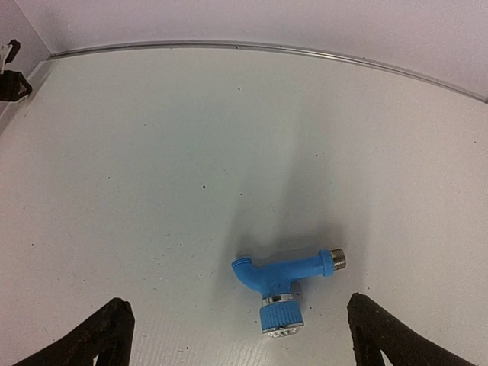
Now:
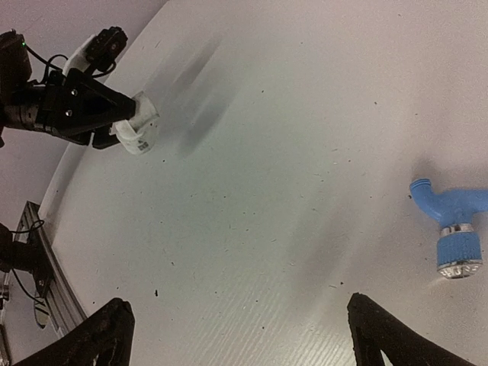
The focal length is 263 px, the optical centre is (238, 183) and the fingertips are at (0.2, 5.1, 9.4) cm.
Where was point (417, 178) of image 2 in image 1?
[238, 257]
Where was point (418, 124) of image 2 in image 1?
[242, 204]
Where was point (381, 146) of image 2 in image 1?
[207, 228]
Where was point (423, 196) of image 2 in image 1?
[244, 273]
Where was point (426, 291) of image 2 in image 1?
[260, 347]
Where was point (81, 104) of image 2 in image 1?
out of view
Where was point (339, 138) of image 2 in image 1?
[172, 223]
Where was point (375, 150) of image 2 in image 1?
[202, 233]
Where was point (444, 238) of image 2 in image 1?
[265, 307]
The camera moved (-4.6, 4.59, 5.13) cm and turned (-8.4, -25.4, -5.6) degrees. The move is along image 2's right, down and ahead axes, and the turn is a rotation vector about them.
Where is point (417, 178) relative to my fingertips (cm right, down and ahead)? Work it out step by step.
Match in image 1: (238, 257)
Lens distortion: too large to triangulate
Depth by eye: about 19.8 cm
Right of the camera: about 16.0 cm
Down from the camera: about -0.4 cm
From the fingertips = (right, down, depth) - fingertips = (16.0, -0.4, 19.8) - (0.2, 5.1, 9.4) = (15.8, -5.5, 10.4) cm
Would the fingertips close on that exact spot? no
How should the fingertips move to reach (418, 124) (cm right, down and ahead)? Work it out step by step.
Match in image 1: (242, 204)
Lens distortion: too large to triangulate
Depth by eye: about 21.1 cm
Right of the camera: about 17.6 cm
Down from the camera: about -5.7 cm
From the fingertips = (right, down, depth) - fingertips = (17.6, -5.7, 21.1) - (0.2, 5.1, 9.4) = (17.4, -10.8, 11.7) cm
Would the fingertips close on that exact spot? no
